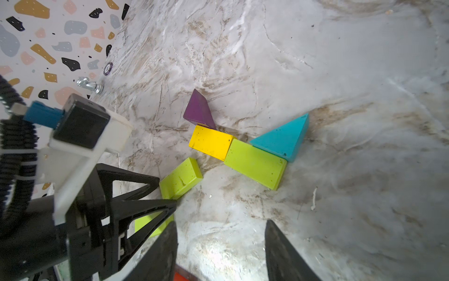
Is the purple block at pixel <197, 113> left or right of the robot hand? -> For the purple block at pixel <197, 113>, it's left.
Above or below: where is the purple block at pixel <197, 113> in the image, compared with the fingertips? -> In the image, the purple block at pixel <197, 113> is above the fingertips.
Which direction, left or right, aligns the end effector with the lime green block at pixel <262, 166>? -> Easy: right.
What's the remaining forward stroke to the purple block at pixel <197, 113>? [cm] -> 12.8 cm or so.
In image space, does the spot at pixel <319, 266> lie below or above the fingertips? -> The spot at pixel <319, 266> appears below the fingertips in the camera image.
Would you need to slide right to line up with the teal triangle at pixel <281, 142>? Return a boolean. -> True
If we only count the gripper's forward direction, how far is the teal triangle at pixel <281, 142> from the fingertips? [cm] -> Close to 6.2 cm.
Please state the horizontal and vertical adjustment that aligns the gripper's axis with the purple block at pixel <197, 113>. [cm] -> Move the gripper 3.2 cm left and 2.7 cm up.
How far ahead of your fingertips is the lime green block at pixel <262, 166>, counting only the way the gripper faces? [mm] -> Estimated 66 mm.
